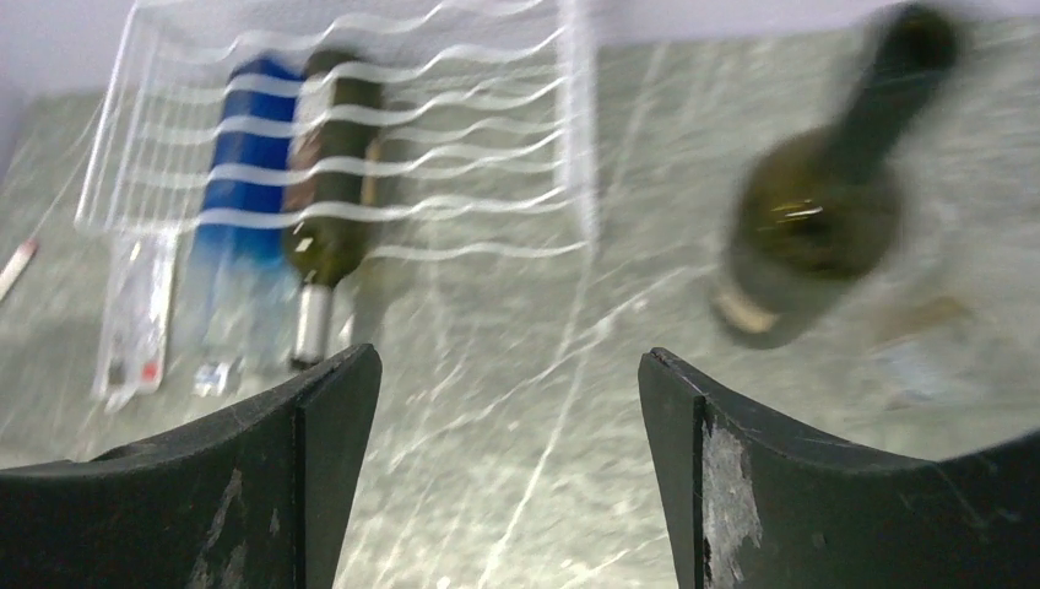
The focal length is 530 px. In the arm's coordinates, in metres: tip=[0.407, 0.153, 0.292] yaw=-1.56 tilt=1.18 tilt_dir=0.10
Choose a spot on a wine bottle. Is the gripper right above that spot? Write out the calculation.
Wine bottle: pixel (813, 233)
Where the gripper would land: (602, 420)
Gap right in the image ≈ 0.111 m
Gap up in the image ≈ 0.064 m
Image right, in the arm's axes = (cos(yaw), sin(yaw)) = (cos(-1.56), sin(-1.56)) = (0.011, -1.000)
Image up, in the arm's axes = (-sin(yaw), cos(yaw)) = (1.000, 0.011)
Move = gap right × image right + gap up × image up = 0.111 × (0.011, -1.000) + 0.064 × (1.000, 0.011) = (0.065, -0.110) m
New position = tip + move = (0.407, 0.153) + (0.065, -0.110) = (0.472, 0.043) m
Length of the move = √(0.065² + (-0.110)²) = 0.128 m
Lined up (within 0.02 m)? 0.128 ≥ 0.02, so no
